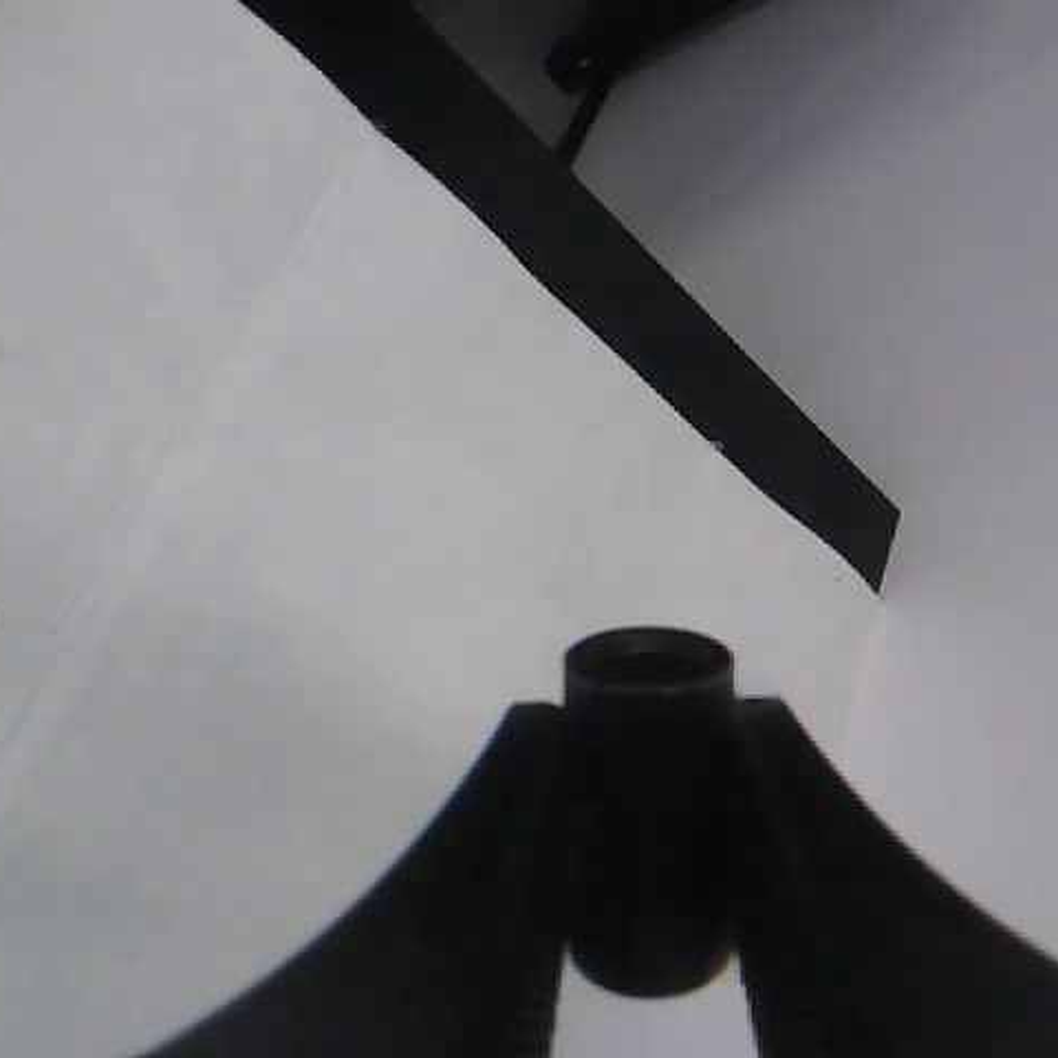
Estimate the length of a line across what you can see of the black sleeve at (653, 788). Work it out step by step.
True span: about 3.8 cm
Edge pixels: (653, 629), (653, 999)
Apparent span = 999 - 629 = 370 px
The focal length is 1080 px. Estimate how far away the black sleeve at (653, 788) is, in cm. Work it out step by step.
Distance from the camera = focal length * true span / apparent span = 1080 * 3.8 / 370 = 11.1 cm
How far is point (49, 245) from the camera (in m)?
0.347
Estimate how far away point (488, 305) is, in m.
0.464
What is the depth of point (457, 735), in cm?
42.9
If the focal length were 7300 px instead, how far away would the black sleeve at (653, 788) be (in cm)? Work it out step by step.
Distance from the camera = focal length * true span / apparent span = 7300 * 3.8 / 370 = 75.0 cm
